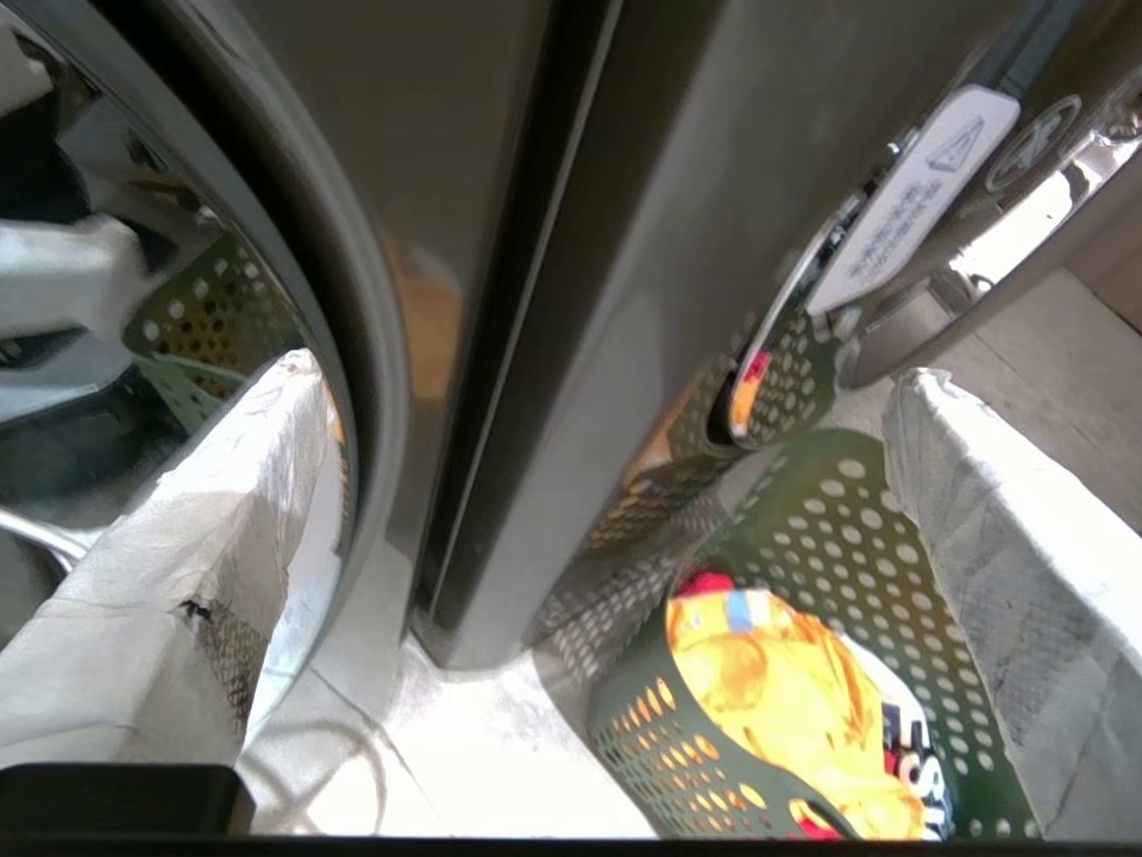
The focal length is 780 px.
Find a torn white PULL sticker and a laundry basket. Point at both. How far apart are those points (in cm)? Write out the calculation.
Torn white PULL sticker: pixel (968, 126), depth ≈ 24.1 cm
Laundry basket: pixel (815, 543), depth ≈ 65.8 cm
Difference across the image ≈ 21.4 cm
Depth difference = 65.8 - 24.1 = 41.7 cm
Straight-line distance = √(difference across the image² + depth difference²) = √(21.4² + 41.7²) = 46.9 cm
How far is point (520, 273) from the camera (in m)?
0.266
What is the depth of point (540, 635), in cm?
67.8
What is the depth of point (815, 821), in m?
0.417
